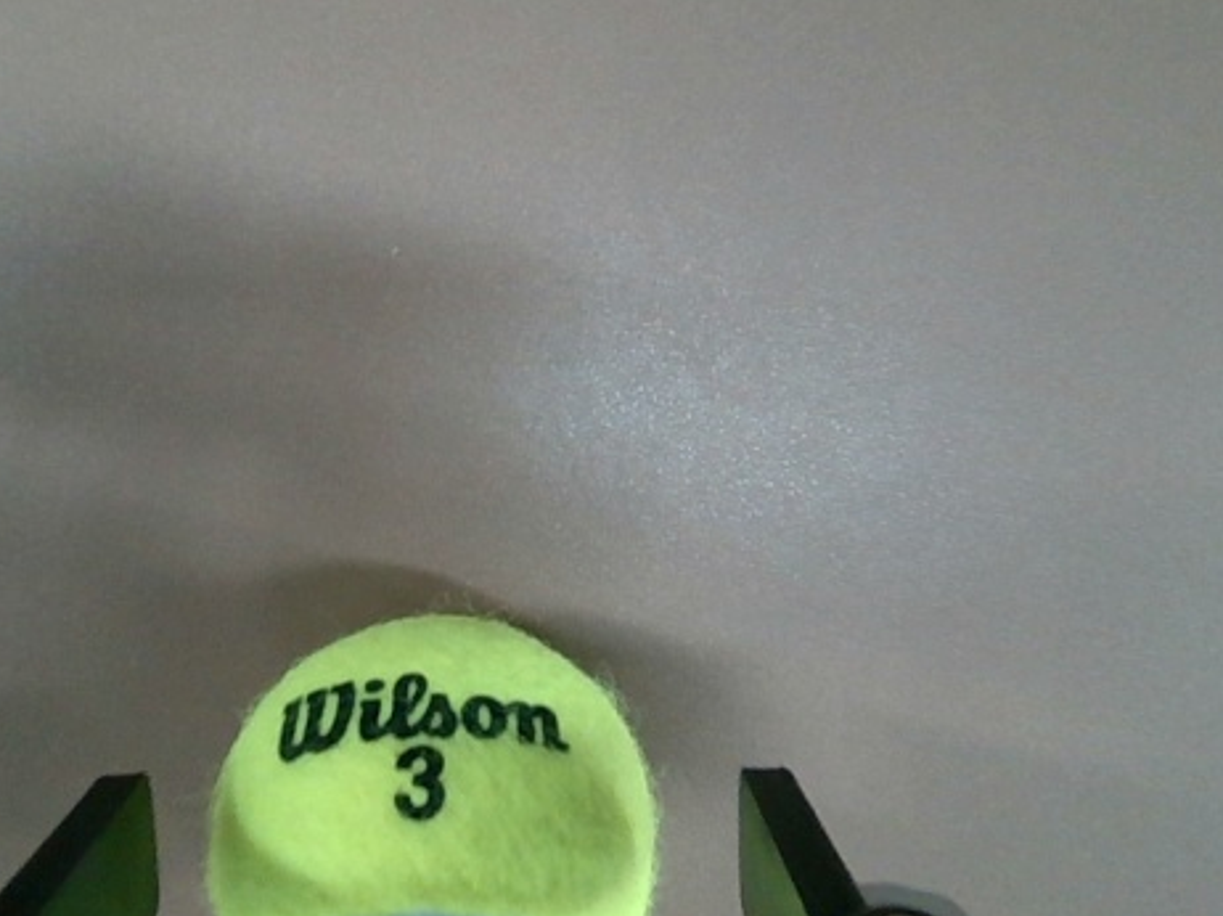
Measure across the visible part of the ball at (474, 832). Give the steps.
Actual size: about 6.4 cm
Edge pixels: (210, 832), (655, 832)
Size in the image = 655 - 210 = 445 px
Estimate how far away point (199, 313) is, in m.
0.183
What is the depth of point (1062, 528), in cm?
19.8
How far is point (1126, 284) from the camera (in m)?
0.196
